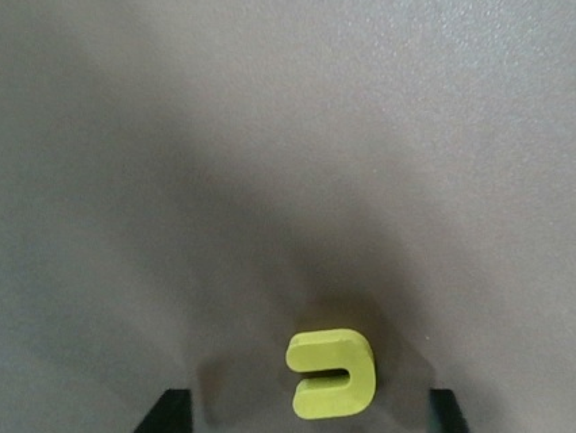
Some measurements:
From the lens, the surface at (411, 413) is about 15.1 cm away.
From the lens, the surface at (559, 12) is about 12.5 cm away.
From the lens, the surface at (100, 255) is about 15.3 cm away.
From the lens, the surface at (125, 353) is about 15.8 cm away.
From the lens, the surface at (294, 328) is about 15.1 cm away.
From the lens, the surface at (517, 94) is about 13.0 cm away.
Seen from the camera, the surface at (11, 88) lies at a depth of 14.7 cm.
